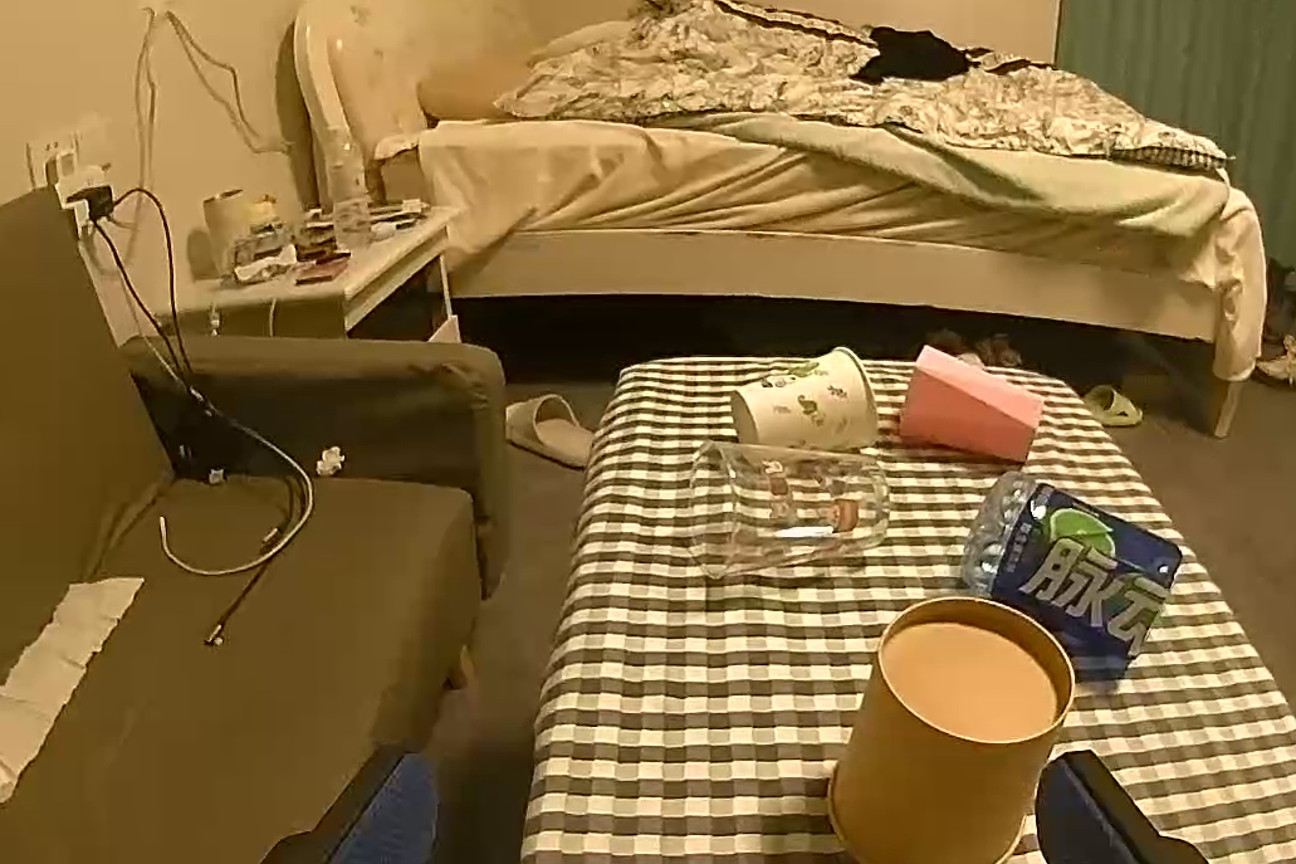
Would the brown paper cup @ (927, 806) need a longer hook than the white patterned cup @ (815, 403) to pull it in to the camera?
No.
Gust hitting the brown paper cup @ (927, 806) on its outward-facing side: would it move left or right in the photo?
Left.
